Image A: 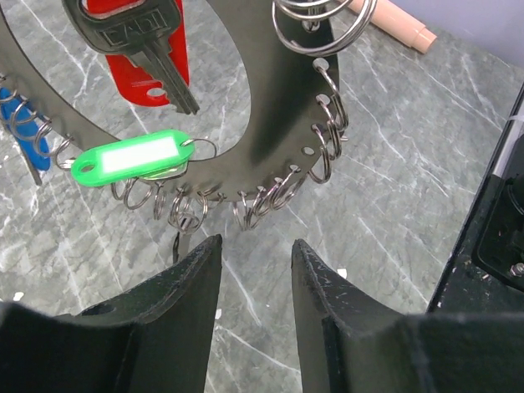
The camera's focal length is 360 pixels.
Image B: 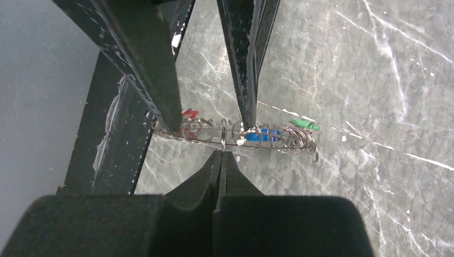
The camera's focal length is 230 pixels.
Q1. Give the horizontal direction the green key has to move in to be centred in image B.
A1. left

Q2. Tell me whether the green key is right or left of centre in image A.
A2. left

